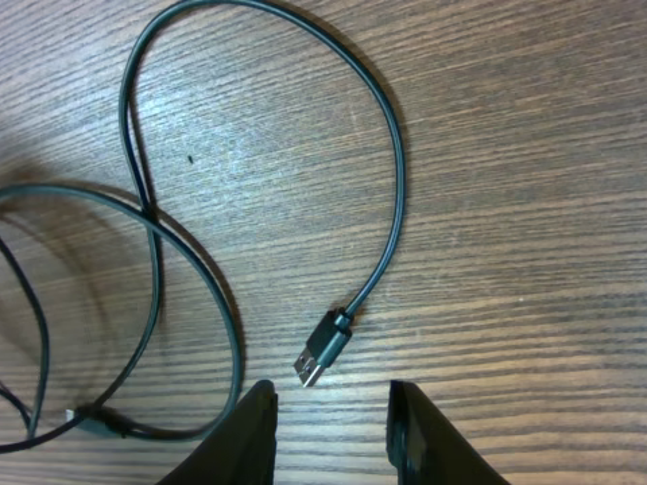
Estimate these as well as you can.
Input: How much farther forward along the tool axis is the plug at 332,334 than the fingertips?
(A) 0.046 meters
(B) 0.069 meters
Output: (B) 0.069 meters
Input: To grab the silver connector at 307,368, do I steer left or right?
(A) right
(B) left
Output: (B) left
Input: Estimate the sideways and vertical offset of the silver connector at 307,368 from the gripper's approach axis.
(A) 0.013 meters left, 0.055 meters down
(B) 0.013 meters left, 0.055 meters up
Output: (A) 0.013 meters left, 0.055 meters down
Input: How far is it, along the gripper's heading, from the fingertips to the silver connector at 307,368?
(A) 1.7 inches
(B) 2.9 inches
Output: (B) 2.9 inches
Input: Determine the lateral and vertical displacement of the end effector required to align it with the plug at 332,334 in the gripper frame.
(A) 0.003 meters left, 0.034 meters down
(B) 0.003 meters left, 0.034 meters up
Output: (A) 0.003 meters left, 0.034 meters down
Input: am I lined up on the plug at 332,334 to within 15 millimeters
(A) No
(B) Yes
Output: (A) No
